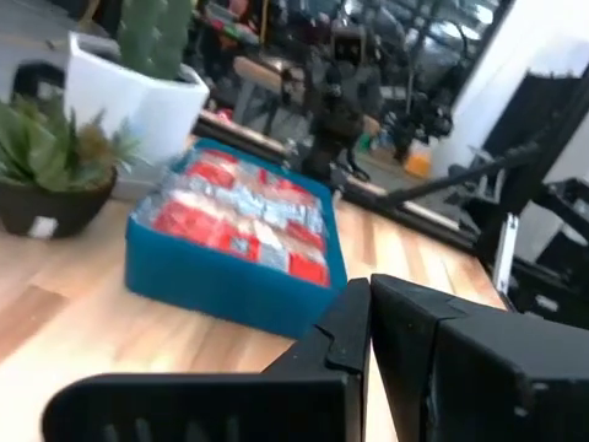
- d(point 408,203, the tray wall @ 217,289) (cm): 54.4
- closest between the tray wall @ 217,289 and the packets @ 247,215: tray wall
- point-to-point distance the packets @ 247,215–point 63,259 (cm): 15.4
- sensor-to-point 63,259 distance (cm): 34.0
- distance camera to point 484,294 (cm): 58.9
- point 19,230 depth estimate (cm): 33.8
